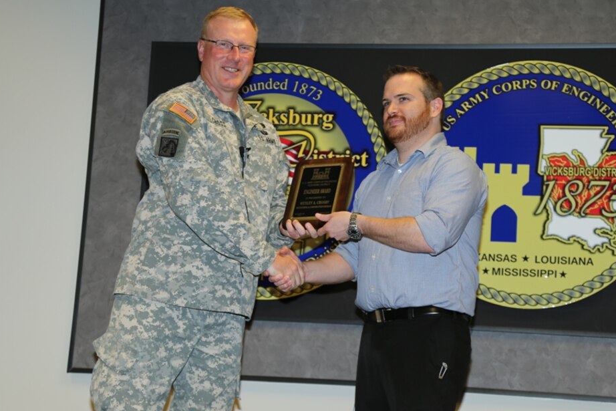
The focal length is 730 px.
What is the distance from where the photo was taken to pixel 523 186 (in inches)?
128

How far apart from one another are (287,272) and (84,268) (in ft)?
4.18

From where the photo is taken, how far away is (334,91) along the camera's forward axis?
11.2 feet

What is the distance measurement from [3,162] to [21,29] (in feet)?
2.26

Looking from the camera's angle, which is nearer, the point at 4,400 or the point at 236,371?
the point at 236,371

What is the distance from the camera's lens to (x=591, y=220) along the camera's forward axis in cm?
321

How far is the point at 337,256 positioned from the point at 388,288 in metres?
0.43

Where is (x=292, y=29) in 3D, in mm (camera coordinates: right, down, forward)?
(-73, -849, 3494)

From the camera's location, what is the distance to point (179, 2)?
3.57 metres

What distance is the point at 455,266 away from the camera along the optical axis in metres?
2.50

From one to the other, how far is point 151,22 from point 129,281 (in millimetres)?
1641

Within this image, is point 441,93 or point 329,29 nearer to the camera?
point 441,93

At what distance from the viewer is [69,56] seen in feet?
11.9

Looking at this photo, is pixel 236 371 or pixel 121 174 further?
pixel 121 174

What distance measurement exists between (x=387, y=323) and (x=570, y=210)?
122cm

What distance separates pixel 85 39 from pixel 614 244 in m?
2.70

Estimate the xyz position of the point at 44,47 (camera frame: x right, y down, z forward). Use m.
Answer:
(-1.33, -0.80, 3.64)

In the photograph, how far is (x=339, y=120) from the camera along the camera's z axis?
134 inches

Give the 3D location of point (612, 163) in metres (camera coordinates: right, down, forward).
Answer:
(1.35, -0.19, 3.22)

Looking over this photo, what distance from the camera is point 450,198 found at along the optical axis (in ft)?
8.11

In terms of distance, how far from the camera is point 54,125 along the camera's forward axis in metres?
3.57
